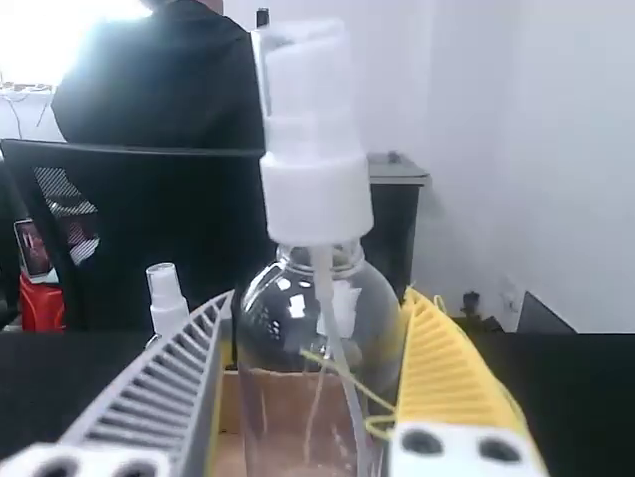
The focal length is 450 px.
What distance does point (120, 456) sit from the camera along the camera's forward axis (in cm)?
7.0

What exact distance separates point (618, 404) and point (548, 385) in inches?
2.57

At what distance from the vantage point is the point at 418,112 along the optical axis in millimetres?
1917

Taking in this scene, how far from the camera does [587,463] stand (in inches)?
14.63

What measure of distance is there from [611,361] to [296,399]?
568 mm

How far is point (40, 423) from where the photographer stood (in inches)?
17.76

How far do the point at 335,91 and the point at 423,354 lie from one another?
0.059 metres

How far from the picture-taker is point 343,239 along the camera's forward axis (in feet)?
0.331

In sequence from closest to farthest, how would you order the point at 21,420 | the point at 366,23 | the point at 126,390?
the point at 126,390 < the point at 21,420 < the point at 366,23

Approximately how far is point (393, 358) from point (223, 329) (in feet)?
0.139

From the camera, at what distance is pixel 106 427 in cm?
7.8

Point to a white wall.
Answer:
(558, 149)

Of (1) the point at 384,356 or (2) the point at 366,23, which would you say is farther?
(2) the point at 366,23

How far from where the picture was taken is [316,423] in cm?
10.9

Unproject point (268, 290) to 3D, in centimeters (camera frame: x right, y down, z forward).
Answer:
(-1.2, 1.3, 11.3)

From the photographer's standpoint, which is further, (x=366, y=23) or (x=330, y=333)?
(x=366, y=23)

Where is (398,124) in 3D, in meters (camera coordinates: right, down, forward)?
(0.347, -0.489, 1.942)

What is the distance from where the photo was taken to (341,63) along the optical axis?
91mm
